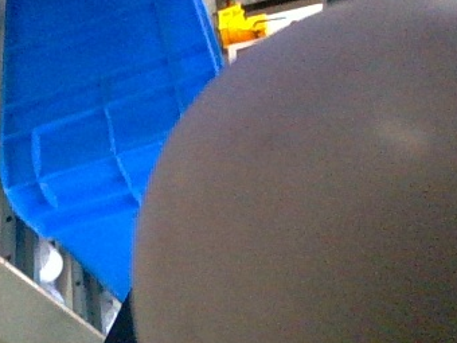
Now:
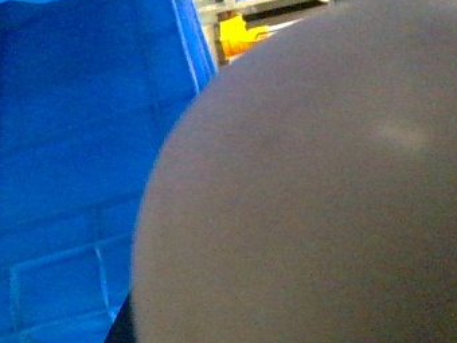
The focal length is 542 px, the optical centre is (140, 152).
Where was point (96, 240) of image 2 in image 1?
[105, 103]
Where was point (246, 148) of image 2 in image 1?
moved
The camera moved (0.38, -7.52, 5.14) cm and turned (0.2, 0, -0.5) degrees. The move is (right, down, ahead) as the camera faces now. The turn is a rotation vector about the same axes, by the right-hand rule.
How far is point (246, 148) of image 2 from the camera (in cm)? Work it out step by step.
Match in image 1: it moved, so can't triangulate
Depth by eye ≈ 6.5 cm
